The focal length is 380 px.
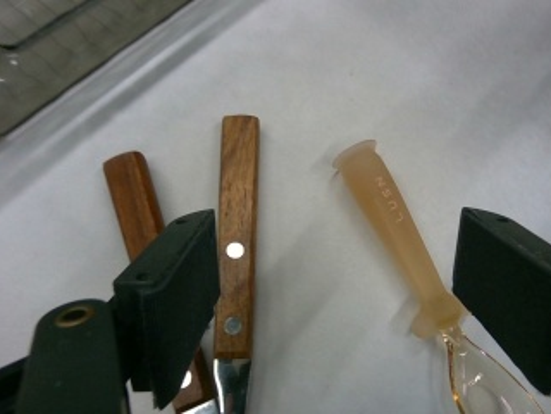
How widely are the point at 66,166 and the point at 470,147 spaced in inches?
7.17

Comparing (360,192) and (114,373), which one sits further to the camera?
(360,192)

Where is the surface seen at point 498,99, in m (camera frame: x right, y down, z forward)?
(0.116, -0.056, 0.184)

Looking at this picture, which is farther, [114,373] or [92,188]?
[92,188]

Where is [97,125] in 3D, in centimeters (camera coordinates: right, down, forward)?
(-7.7, -3.6, 17.1)

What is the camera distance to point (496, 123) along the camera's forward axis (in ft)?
0.586

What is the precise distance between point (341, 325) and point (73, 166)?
0.128 meters

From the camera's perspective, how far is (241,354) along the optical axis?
127 millimetres

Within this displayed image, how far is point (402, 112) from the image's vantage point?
17.9cm

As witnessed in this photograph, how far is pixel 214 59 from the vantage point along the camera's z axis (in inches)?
7.32

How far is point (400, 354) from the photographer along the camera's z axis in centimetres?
13.9

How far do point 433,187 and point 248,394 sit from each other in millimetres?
115

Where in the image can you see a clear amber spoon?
(400, 240)

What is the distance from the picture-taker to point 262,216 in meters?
0.158

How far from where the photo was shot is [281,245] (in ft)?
0.503

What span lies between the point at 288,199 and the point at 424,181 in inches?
2.49

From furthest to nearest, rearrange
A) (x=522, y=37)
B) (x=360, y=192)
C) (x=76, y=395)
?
1. (x=522, y=37)
2. (x=360, y=192)
3. (x=76, y=395)

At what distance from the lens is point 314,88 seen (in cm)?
18.2
